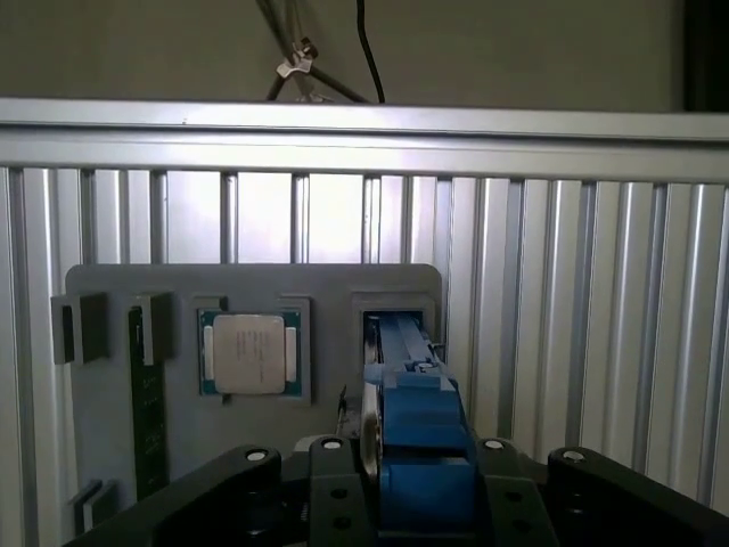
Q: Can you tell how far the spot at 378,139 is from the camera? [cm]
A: 24.4 centimetres
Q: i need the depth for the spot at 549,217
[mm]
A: 248 millimetres
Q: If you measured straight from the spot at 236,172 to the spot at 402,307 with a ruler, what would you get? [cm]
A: 12.1 centimetres
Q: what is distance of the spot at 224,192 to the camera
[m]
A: 0.248 metres
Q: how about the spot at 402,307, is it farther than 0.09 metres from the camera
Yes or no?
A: yes
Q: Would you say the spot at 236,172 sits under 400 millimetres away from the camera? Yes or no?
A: yes
